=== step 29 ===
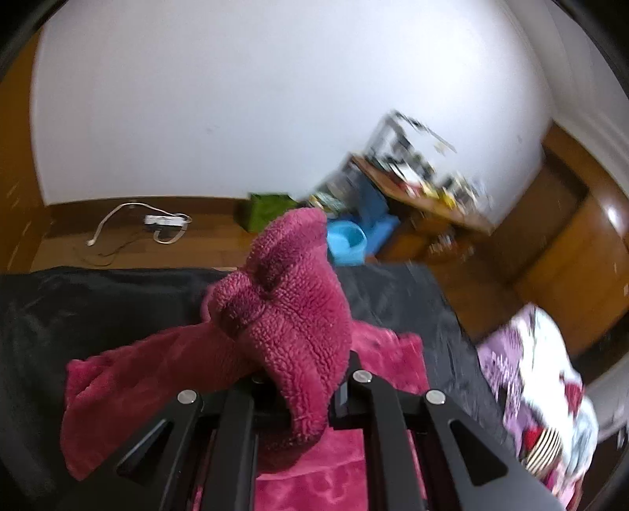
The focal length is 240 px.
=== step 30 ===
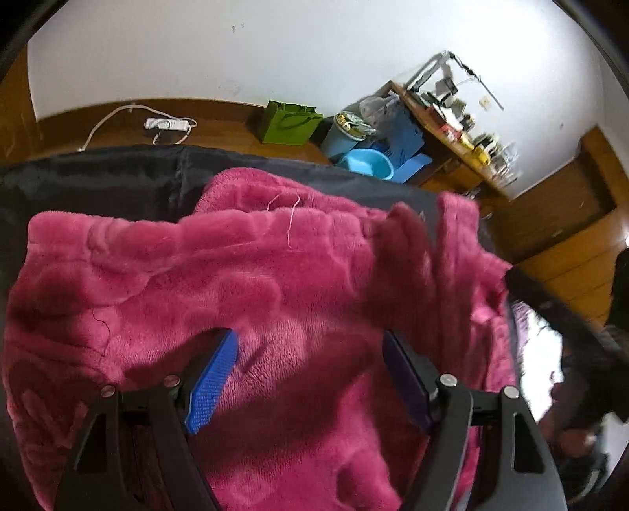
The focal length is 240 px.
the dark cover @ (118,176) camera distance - 0.16m.
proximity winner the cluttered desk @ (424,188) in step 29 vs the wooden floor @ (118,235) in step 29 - The wooden floor.
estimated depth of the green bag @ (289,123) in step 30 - 1.23m.
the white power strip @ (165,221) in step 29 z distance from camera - 1.37m.
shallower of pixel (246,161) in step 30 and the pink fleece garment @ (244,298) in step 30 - The pink fleece garment @ (244,298) in step 30.
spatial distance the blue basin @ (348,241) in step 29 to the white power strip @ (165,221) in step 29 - 1.26m.
